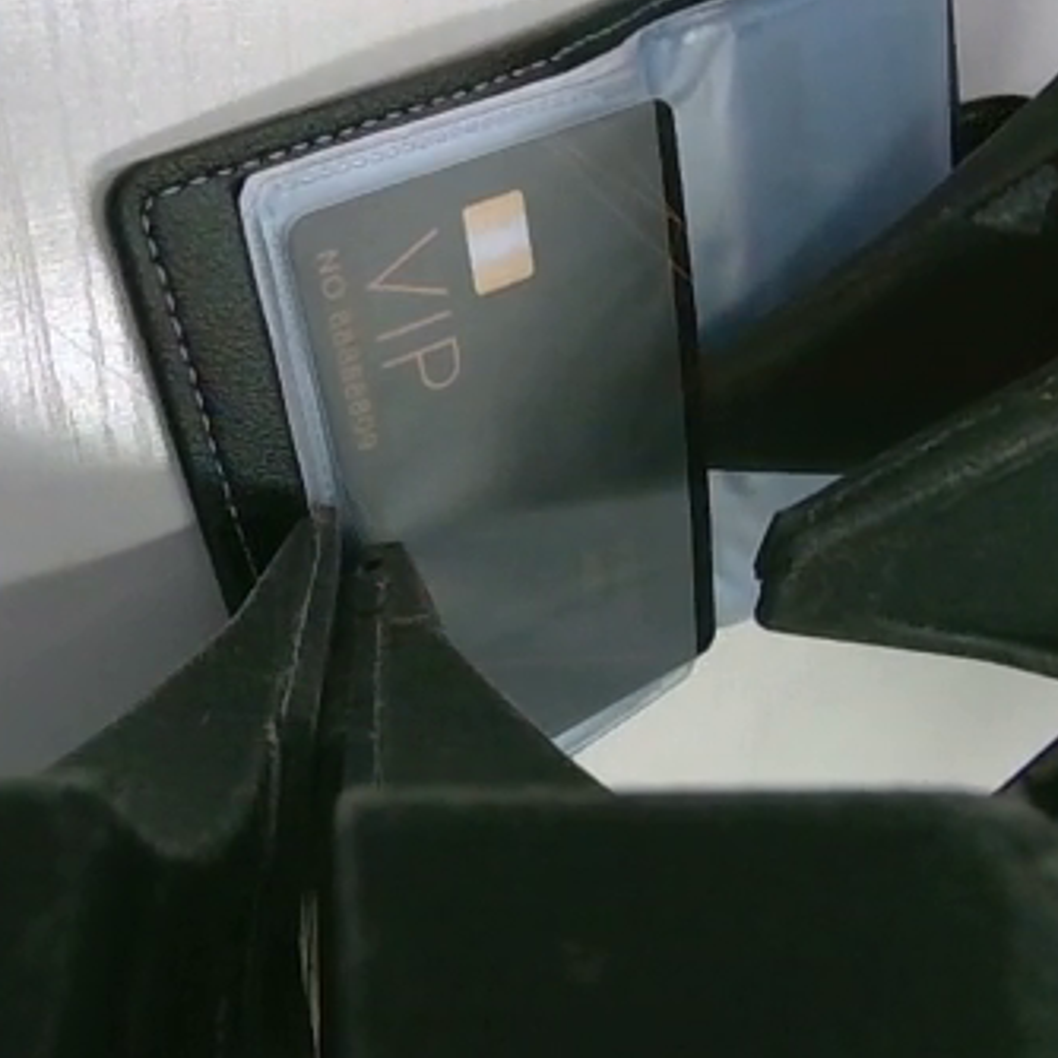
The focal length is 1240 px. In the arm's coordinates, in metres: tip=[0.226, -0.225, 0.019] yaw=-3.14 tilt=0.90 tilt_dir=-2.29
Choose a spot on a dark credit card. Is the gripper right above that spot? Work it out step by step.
Dark credit card: at (495, 302)
Spot straight below the gripper: (331, 555)
Offset right in the picture ≈ 0.016 m
Offset up in the picture ≈ 0.031 m
Picture right, in the arm's axes = (cos(yaw), sin(yaw)) = (cos(-3.14), sin(-3.14)) = (-1.000, -0.002)
Picture up, in the arm's axes = (-sin(yaw), cos(yaw)) = (0.002, -1.000)
Move = offset right × picture right + offset up × picture up = 0.016 × (-1.000, -0.002) + 0.031 × (0.002, -1.000) = (-0.016, -0.031) m
New position = tip + move = (0.226, -0.225) + (-0.016, -0.031) = (0.210, -0.256) m
Distance to move = √((-0.016)² + (-0.031)²) = 0.035 m
Lined up (within 0.02 m)? 0.035 ≥ 0.02, so no
